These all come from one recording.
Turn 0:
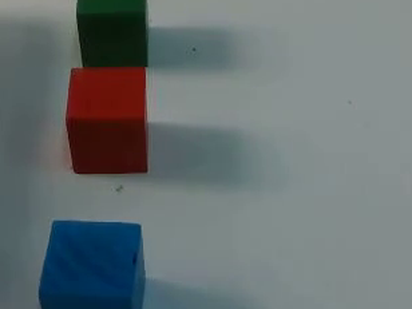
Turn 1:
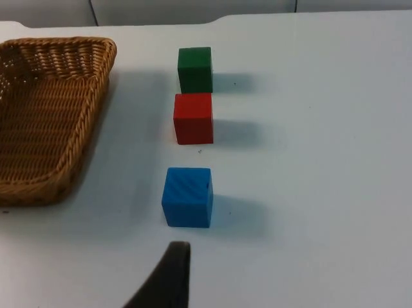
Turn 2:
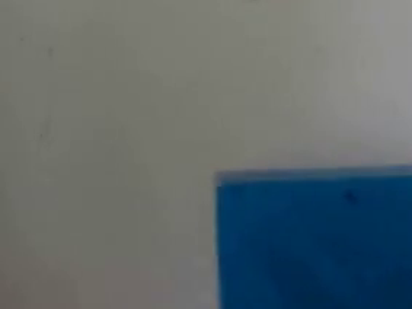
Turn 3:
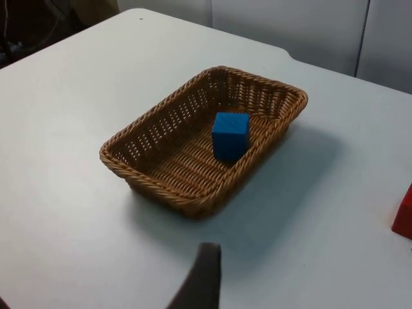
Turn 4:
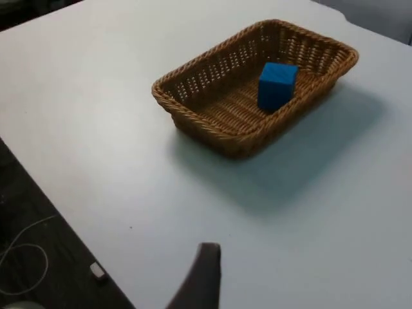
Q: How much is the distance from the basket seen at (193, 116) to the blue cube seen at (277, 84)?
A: approx. 14.4 cm
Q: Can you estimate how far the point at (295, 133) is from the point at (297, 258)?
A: approx. 21.7 cm
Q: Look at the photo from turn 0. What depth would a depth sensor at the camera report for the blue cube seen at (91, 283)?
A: approx. 40.7 cm
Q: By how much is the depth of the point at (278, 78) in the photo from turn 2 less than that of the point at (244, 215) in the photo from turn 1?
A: 26.2 cm
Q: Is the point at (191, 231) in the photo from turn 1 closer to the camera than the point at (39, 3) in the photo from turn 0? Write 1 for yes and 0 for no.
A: 1
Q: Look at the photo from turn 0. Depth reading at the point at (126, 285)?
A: approx. 40.6 cm
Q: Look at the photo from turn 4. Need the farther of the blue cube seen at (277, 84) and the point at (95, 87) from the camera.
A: the point at (95, 87)
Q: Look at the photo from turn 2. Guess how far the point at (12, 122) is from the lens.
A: approx. 19.2 cm
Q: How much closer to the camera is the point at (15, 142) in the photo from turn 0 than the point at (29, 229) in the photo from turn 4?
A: 88.5 cm
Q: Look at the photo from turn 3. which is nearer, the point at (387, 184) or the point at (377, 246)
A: the point at (377, 246)
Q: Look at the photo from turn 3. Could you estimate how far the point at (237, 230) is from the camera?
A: approx. 51.1 cm
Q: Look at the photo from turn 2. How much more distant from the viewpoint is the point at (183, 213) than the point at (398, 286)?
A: approx. 5.3 cm
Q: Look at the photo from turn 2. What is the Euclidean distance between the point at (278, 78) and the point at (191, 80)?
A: approx. 1.9 cm
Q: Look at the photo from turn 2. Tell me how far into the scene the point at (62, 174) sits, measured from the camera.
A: approx. 19.1 cm
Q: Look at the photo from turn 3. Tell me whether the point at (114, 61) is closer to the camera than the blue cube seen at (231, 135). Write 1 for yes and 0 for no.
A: 0
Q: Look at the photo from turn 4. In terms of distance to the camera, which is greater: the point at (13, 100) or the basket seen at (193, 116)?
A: the point at (13, 100)
